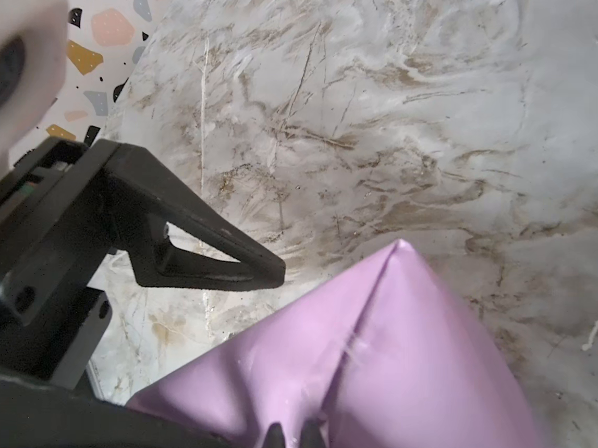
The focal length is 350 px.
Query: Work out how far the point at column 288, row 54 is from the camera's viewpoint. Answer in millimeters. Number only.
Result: 353
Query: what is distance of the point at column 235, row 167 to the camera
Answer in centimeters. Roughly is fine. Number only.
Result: 35
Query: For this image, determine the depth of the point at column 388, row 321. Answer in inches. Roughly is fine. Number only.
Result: 4
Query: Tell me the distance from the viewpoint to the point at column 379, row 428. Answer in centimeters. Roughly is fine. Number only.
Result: 8
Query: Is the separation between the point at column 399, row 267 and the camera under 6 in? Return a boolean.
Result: true
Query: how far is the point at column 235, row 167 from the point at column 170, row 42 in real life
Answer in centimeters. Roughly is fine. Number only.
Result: 27
